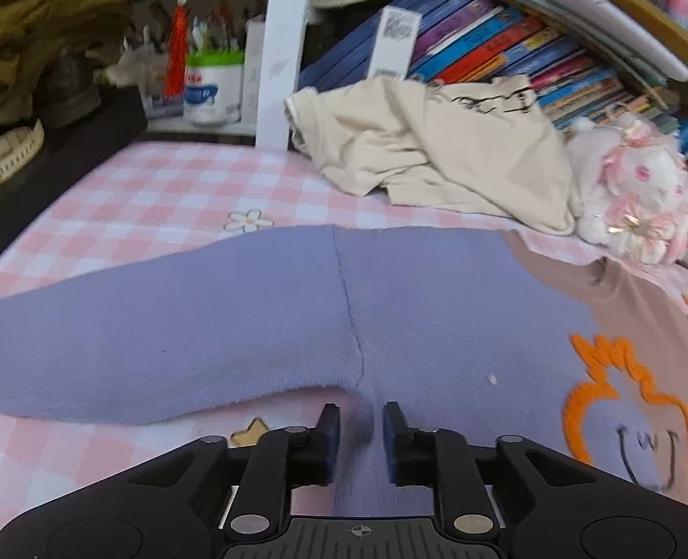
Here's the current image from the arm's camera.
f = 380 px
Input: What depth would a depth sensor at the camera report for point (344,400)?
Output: 18.5 centimeters.
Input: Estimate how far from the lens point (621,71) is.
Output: 35.6 centimeters.
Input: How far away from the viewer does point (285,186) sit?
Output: 35.4 centimeters.
